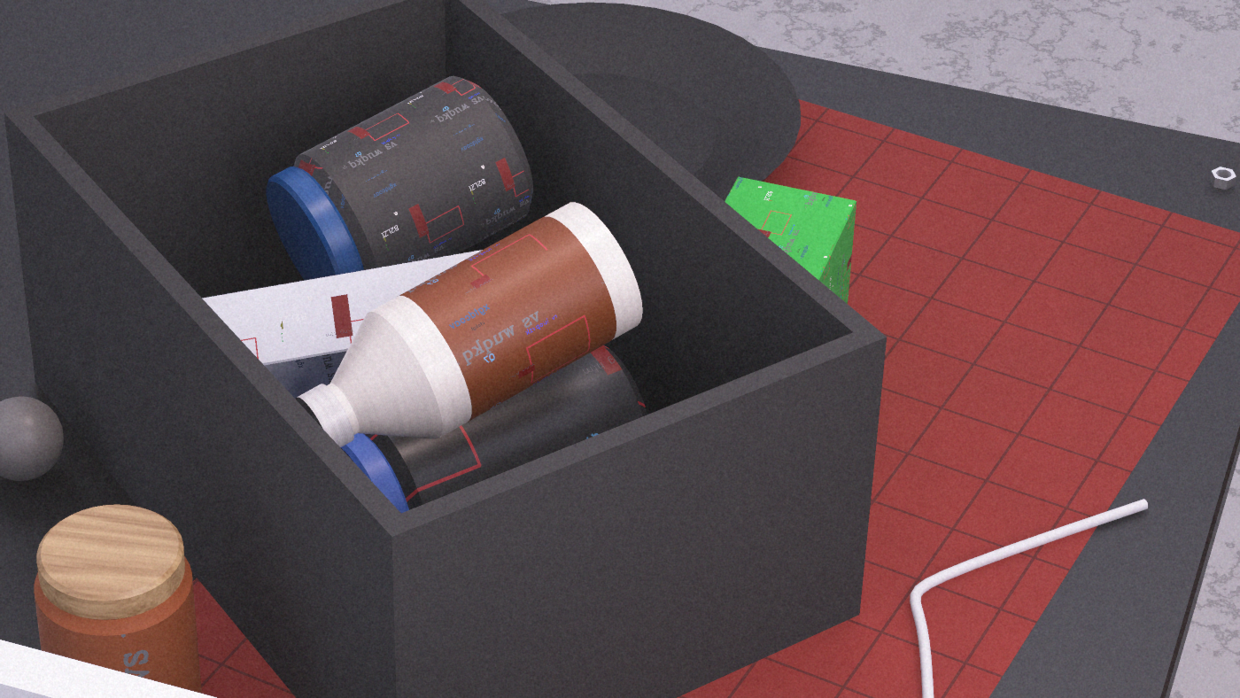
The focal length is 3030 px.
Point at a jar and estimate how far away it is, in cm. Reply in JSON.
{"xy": [404, 184], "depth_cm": 150.2}
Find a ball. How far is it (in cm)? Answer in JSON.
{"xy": [28, 438], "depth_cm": 151.9}
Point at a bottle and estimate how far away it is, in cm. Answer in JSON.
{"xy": [482, 331], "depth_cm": 138.8}
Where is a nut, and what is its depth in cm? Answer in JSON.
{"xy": [1222, 178], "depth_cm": 178.2}
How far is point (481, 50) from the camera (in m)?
1.601
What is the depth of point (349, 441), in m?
1.392
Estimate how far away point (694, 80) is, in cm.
185.0
